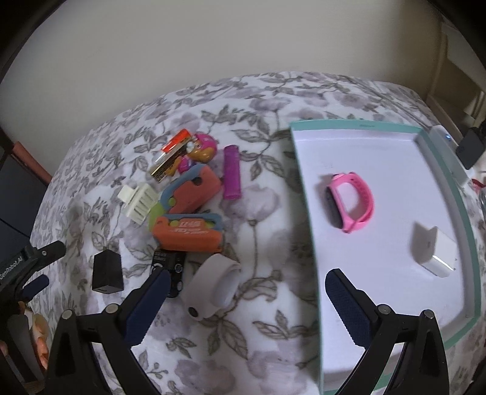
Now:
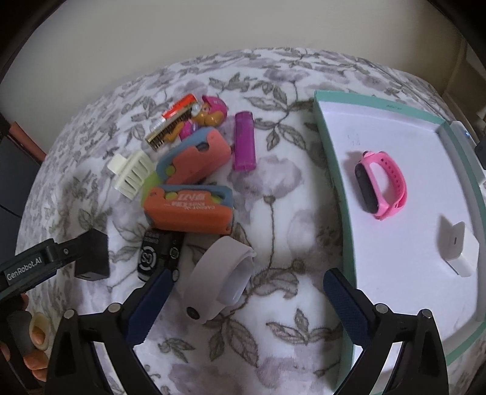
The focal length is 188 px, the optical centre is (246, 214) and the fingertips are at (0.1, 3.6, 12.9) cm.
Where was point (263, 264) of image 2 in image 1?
[248, 274]
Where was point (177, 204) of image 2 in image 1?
[179, 230]
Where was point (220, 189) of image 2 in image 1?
[212, 216]
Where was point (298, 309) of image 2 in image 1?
[278, 310]
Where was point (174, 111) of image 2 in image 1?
[172, 145]
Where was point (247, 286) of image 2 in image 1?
[236, 292]
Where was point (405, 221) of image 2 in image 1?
[375, 231]
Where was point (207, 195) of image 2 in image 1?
[202, 222]
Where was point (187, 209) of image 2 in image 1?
[187, 233]
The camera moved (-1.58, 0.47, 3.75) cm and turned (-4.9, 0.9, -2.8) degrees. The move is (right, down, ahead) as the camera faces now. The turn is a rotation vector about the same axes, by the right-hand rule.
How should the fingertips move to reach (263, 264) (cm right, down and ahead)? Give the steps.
Same point in image 1: (248, 274)
Lens distortion: small
Without the rotation = (248, 274) rotated by (4.9, -0.9, 2.8) degrees = (243, 257)
Shift in x = 243 - 263 = -20 px
Pixels from centre = 243 - 246 = -3 px
Depth = (focal length × move right - pixels from centre × move ahead) / shift = (188 × (-1.58) - (-3) × 3.75) / (-20) = (-297.04 - (-11.25)) / (-20) = -285.79 / (-20) = 14.3 cm
Right of the camera = (x - centre x) × depth / focal length = (263 - 246) × 14.3 / 188 = 1.3 cm
Down from the camera = (y - centre y) × depth / focal length = (264 - 214) × 14.3 / 188 = 3.8 cm
From the fingertips = (right, down, depth) - fingertips = (1.3, 3.8, 14.3) - (0.1, 3.6, 12.9) = (1.2, 0.2, 1.4) cm
Between the fingers? maybe
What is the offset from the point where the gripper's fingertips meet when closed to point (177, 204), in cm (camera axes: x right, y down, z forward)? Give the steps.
Same point in image 1: (179, 230)
Lens distortion: small
Without the rotation = (179, 230) rotated by (4.9, -0.9, 2.8) degrees = (176, 211)
Shift in y = 211 - 204 = 7 px, too small to triangulate
Depth by eye ≈ 12.9 cm
Right of the camera ≈ -5.0 cm
Down from the camera ≈ -0.7 cm
From the fingertips = (right, down, depth) - fingertips = (-5.0, -0.7, 12.9) - (0.1, 3.6, 12.9) = (-5.1, -4.3, 0.0) cm
Between the fingers? no
